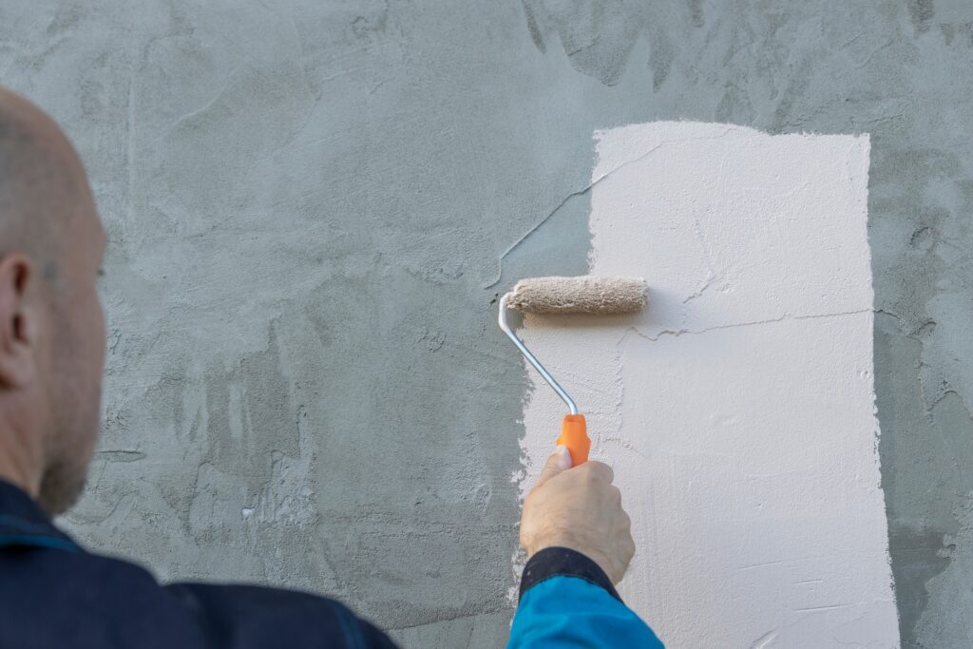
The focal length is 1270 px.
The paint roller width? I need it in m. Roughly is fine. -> 0.2
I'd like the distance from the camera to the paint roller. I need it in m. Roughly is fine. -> 1.6
